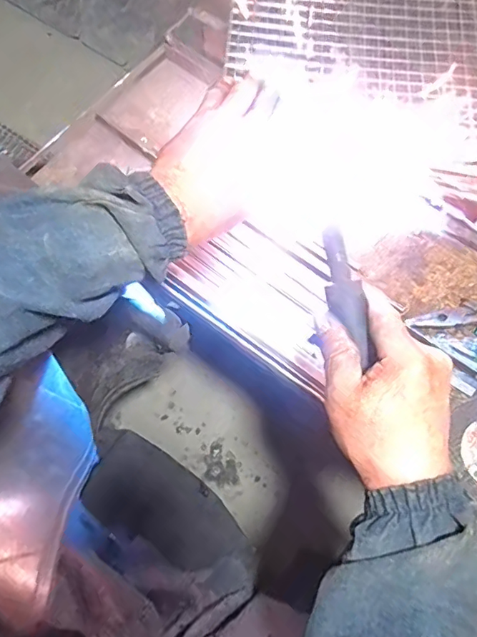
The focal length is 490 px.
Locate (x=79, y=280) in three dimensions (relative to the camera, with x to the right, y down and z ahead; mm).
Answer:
(-99, -24, 304)

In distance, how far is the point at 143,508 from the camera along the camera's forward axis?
21.18 inches

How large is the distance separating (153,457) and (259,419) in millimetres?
307

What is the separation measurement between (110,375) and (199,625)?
259 mm

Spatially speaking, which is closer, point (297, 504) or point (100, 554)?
point (100, 554)

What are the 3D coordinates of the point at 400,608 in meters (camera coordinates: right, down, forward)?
(0.089, 0.159, 0.281)

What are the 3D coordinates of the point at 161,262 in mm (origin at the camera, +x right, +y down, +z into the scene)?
(-53, -39, 336)

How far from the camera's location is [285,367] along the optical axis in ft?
1.507

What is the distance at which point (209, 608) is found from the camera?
47.2cm

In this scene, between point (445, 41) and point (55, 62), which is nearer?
point (445, 41)

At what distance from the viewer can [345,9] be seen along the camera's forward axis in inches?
17.82

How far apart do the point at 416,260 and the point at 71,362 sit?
377 millimetres

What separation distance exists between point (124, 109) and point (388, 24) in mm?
308

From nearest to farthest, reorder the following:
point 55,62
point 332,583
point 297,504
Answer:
1. point 332,583
2. point 297,504
3. point 55,62

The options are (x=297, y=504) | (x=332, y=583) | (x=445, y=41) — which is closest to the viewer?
(x=332, y=583)

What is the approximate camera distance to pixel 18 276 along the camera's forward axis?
28.4cm

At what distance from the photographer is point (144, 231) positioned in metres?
0.311

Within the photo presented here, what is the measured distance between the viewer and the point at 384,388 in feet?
1.000

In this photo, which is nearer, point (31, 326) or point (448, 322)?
point (31, 326)

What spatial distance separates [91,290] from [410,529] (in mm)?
241

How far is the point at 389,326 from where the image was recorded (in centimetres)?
32.9

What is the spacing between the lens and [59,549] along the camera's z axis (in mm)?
423

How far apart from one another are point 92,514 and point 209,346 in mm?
390
